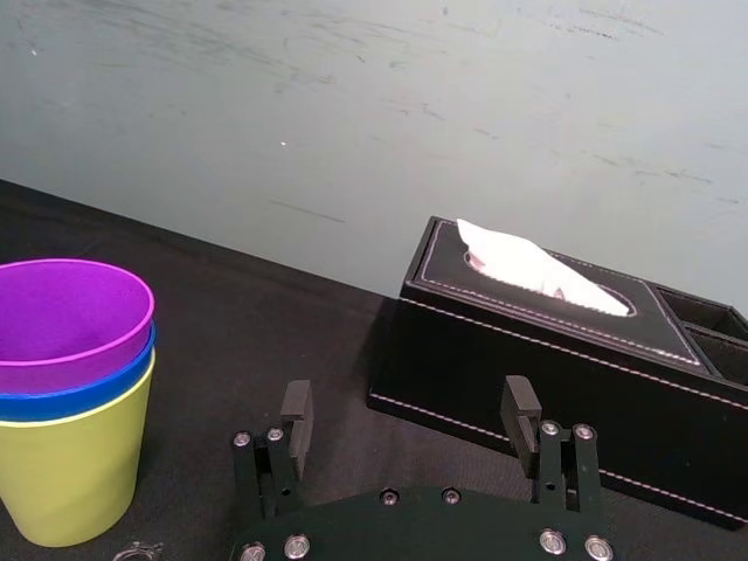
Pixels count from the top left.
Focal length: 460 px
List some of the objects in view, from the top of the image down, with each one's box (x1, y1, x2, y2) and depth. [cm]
- black leather tissue box: [368, 219, 748, 528]; 24.3 cm
- white tissue: [457, 219, 629, 316]; 28.9 cm
- purple plastic cup: [0, 259, 154, 394]; 18.8 cm
- blue plastic cup: [0, 323, 155, 422]; 14.2 cm
- yellow plastic cup: [0, 351, 155, 547]; 16.1 cm

